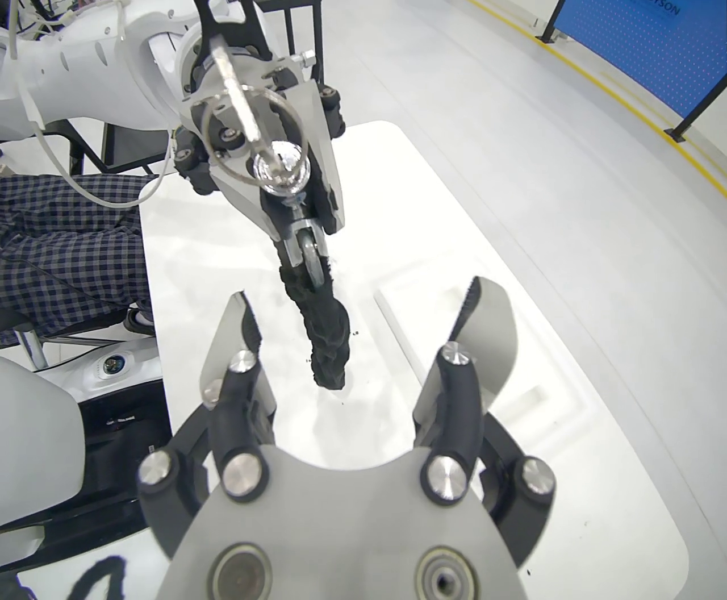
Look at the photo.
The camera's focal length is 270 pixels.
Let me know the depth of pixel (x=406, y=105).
1710 mm
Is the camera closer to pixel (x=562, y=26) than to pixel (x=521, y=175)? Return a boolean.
false
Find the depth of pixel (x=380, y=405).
393 mm
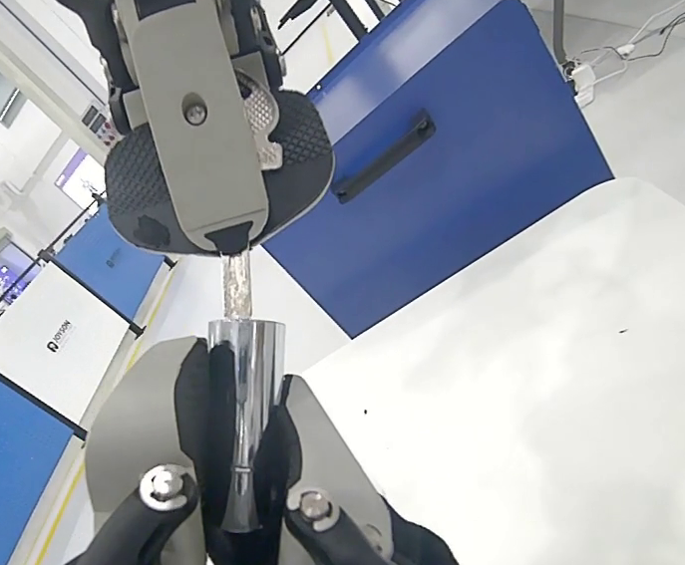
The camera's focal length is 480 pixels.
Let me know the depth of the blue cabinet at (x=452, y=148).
662 mm
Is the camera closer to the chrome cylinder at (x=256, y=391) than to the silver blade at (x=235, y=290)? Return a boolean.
true
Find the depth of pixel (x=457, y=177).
680 mm
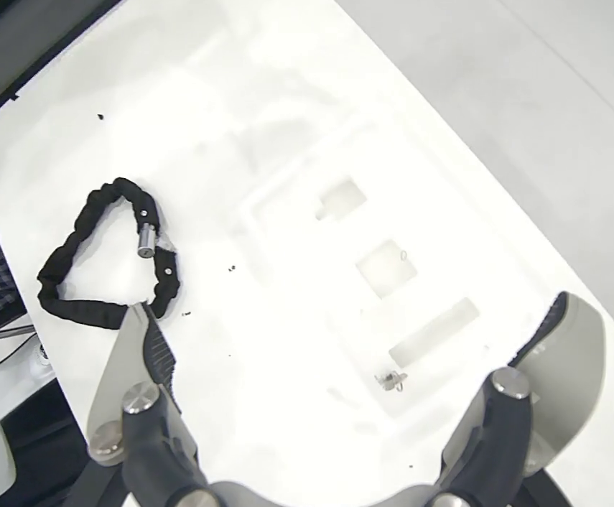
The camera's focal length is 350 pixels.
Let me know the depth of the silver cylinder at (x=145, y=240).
430 mm
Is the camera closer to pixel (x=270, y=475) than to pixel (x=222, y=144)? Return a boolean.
true
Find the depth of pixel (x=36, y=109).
571 mm
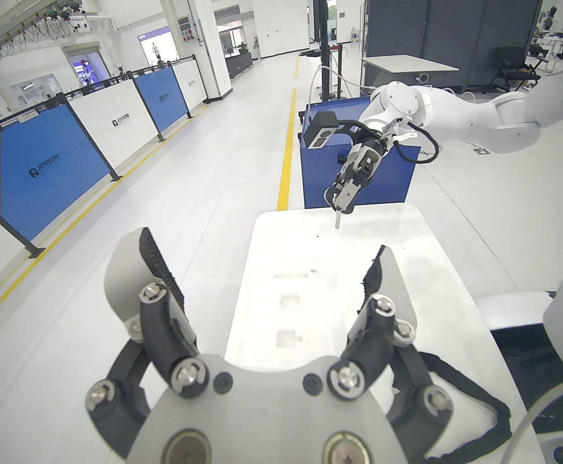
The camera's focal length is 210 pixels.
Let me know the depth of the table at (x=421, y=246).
622 mm
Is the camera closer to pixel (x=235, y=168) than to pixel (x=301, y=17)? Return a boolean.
true
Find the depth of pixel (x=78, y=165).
2507 mm
